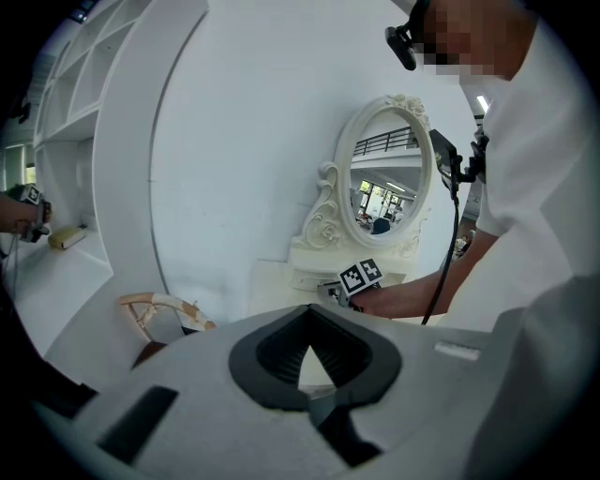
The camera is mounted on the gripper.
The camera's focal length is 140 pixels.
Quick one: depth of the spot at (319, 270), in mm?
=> Looks like 468 mm.
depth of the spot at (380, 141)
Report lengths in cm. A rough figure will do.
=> I'd estimate 56 cm.
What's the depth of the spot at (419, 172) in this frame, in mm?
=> 663 mm from the camera.
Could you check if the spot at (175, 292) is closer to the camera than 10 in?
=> no
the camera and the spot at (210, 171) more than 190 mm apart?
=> yes
